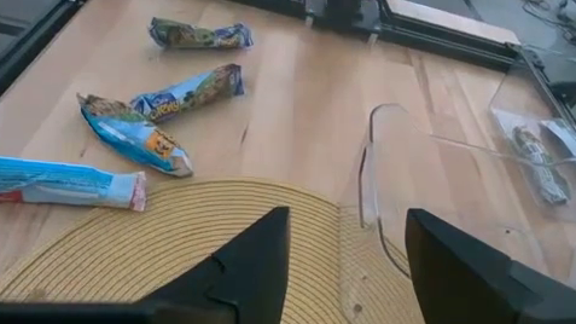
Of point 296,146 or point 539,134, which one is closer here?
point 296,146

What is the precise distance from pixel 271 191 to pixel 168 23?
0.803 feet

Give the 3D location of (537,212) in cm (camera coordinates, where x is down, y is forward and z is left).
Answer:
(6.0, 44.3, -29.8)

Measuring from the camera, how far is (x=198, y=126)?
0.415 meters

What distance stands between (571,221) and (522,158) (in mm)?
95

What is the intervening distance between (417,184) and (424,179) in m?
0.015

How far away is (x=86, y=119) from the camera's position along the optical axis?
14.61 inches

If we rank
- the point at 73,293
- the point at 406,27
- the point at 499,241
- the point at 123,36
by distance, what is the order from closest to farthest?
1. the point at 73,293
2. the point at 499,241
3. the point at 123,36
4. the point at 406,27

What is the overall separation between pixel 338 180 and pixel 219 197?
0.127 m

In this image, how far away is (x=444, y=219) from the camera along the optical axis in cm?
40.4

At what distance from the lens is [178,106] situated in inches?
15.91

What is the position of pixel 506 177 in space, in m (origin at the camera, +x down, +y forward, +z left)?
(0.019, 0.474, -0.277)

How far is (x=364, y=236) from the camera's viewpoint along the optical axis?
1.191 feet

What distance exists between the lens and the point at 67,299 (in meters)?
0.271

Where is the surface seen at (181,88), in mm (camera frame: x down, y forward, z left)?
(-75, 409, 109)

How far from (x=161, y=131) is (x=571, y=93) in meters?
0.653

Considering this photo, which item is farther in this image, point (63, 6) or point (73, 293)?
point (63, 6)

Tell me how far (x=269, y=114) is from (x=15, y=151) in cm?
24.3

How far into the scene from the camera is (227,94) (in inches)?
17.79

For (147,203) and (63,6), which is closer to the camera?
(147,203)

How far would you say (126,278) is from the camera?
0.950 ft

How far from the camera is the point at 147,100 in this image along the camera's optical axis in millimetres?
391

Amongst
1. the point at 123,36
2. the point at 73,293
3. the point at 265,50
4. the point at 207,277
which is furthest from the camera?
the point at 265,50
